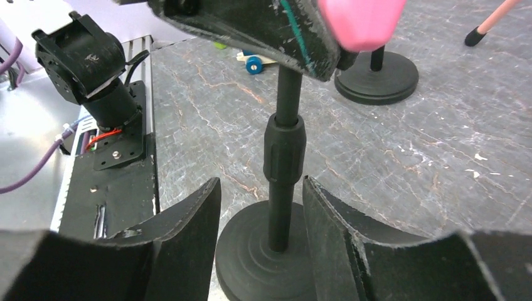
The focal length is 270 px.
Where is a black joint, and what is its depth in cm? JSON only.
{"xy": [285, 139], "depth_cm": 14.0}
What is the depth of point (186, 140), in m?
0.382
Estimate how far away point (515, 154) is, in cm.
28.3
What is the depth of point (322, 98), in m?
0.391
